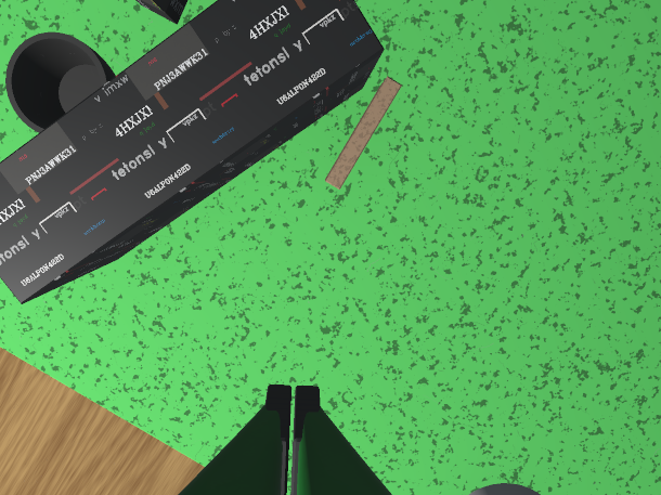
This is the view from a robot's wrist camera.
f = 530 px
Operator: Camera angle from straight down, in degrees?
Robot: 9
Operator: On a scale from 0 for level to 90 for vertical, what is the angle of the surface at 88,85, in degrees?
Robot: 0
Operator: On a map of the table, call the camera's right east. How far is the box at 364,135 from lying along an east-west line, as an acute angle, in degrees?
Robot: 59
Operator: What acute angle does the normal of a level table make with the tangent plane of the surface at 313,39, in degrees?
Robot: 90
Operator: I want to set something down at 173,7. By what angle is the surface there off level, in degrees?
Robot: 90
